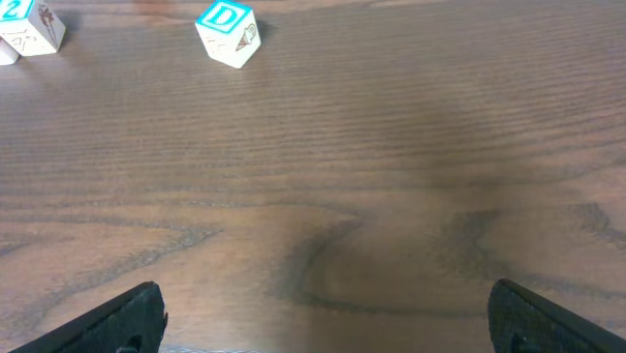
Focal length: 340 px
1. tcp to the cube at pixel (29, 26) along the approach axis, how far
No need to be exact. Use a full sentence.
The along-axis distance from the fingertips to the cube at pixel (29, 26) works out to 0.20 meters.
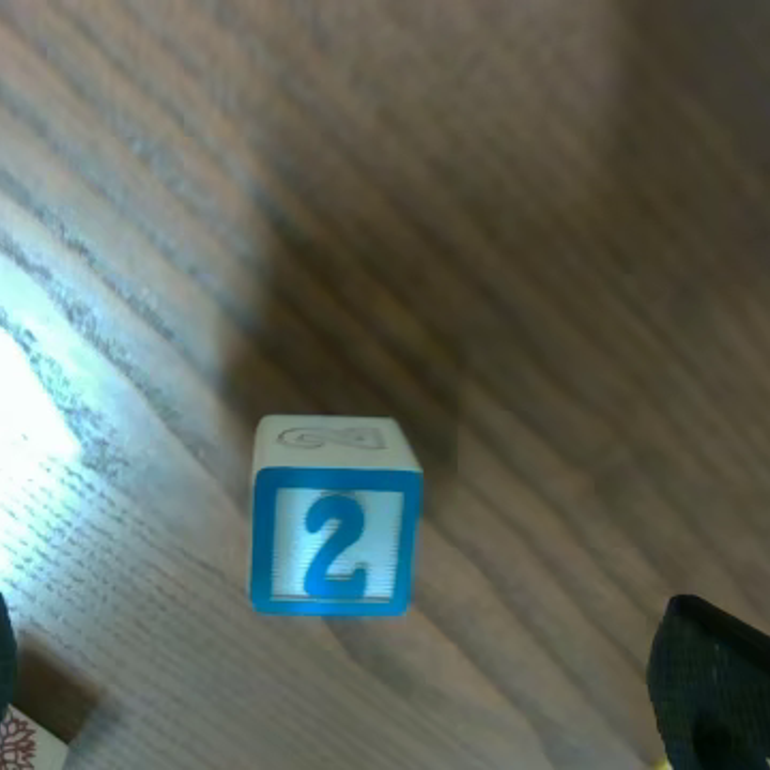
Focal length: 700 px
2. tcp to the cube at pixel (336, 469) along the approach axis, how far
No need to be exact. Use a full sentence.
The along-axis distance from the fingertips to the cube at pixel (336, 469) works out to 0.03 meters.
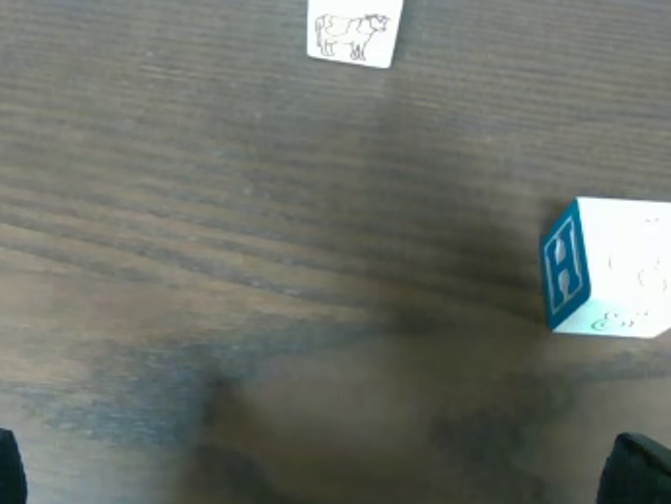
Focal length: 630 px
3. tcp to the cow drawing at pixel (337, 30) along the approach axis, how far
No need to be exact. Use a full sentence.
The along-axis distance from the fingertips to the cow drawing at pixel (337, 30) works out to 0.15 meters.
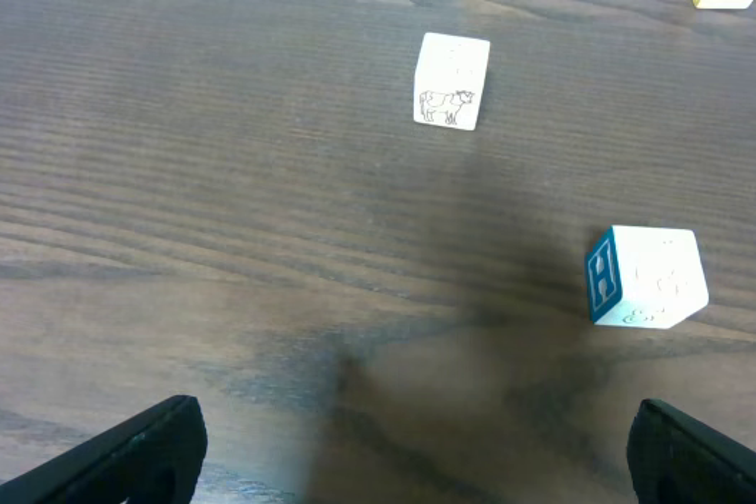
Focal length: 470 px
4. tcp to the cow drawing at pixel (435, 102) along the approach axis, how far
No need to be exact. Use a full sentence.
The along-axis distance from the fingertips to the cow drawing at pixel (435, 102) works out to 0.15 meters.
